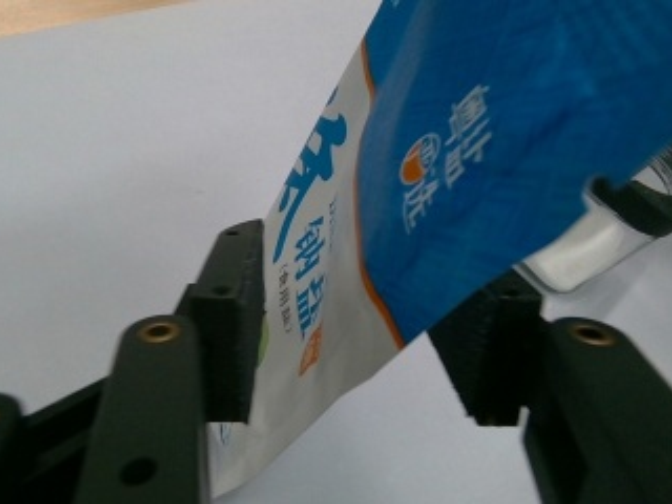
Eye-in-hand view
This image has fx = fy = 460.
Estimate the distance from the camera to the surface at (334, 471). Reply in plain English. It's 188 mm away.
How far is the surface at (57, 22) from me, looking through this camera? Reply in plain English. I'd say 309 mm.
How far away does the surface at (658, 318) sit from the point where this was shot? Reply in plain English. Looks like 309 mm.
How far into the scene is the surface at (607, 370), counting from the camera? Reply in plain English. The camera is 68 mm from the surface at (607, 370).
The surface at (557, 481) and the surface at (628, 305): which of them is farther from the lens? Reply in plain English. The surface at (628, 305).
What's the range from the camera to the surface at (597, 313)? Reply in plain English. It's roughly 292 mm from the lens.
